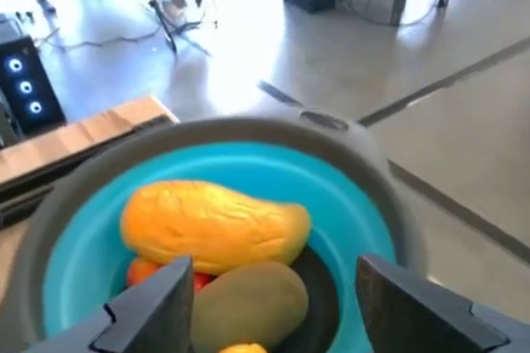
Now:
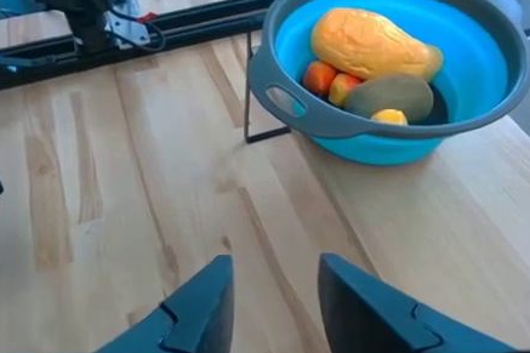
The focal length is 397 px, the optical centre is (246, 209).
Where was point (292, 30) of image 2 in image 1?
[86, 233]
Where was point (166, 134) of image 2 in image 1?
hidden
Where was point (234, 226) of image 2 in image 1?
out of view
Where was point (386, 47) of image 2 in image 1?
[222, 231]
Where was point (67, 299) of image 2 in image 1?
out of view
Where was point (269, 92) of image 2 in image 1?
out of view
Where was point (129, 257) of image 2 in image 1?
out of view
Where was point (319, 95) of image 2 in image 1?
hidden
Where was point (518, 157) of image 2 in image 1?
hidden
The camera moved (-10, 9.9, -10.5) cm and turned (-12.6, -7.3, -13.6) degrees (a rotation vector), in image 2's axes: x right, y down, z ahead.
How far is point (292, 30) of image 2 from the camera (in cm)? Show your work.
In image 1: (86, 233)
Lens distortion: small
With the camera's turn undone = (86, 233) rotated by (12.6, 7.3, 13.6) degrees = (148, 115)
Shift in x = 148 - 292 = -144 px
Pixels from centre = 148 - 246 = -98 px
Depth = (focal length * move right - pixels from centre * move ahead) / shift = (397 * (-10) - (-98) * (-10.5)) / (-144) = (-3970 - 1029) / (-144) = -4999 / (-144) = 34.7 cm
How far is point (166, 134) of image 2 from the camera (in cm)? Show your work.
In image 1: hidden, so can't triangulate
Depth: about 55.4 cm
